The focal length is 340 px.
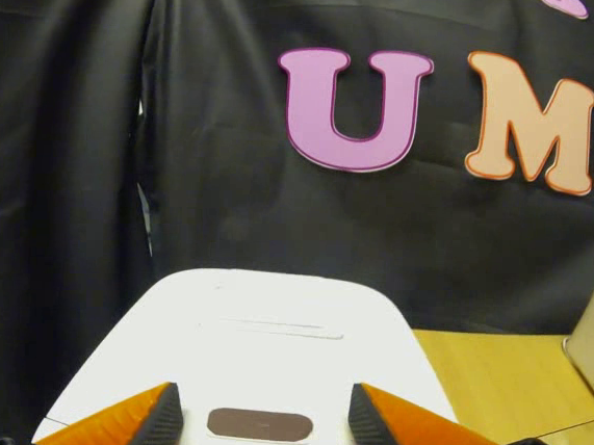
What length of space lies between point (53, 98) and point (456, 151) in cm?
72.5

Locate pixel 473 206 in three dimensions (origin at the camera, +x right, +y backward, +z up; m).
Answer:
(0.344, -0.583, 0.042)

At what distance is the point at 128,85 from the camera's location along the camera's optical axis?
0.575 m

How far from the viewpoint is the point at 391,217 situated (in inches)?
24.24

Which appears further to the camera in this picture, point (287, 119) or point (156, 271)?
point (156, 271)

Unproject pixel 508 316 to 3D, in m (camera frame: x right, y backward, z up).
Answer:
(0.509, -0.647, -0.236)

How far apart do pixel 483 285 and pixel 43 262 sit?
2.873ft

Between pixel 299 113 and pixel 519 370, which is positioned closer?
pixel 519 370

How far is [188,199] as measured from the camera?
0.692 meters

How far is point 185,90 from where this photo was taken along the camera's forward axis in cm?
63.9

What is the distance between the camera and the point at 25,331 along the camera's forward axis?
40.4 cm

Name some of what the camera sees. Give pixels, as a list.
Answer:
- white rice cooker [269, 343]

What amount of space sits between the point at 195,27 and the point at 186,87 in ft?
0.571

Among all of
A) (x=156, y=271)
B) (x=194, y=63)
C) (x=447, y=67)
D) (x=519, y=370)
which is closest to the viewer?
(x=519, y=370)

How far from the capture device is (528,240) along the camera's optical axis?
58.7cm

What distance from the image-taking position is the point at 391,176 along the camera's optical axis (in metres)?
0.594

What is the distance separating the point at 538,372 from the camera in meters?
0.413

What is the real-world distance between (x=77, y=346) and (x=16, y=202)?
1.224 ft
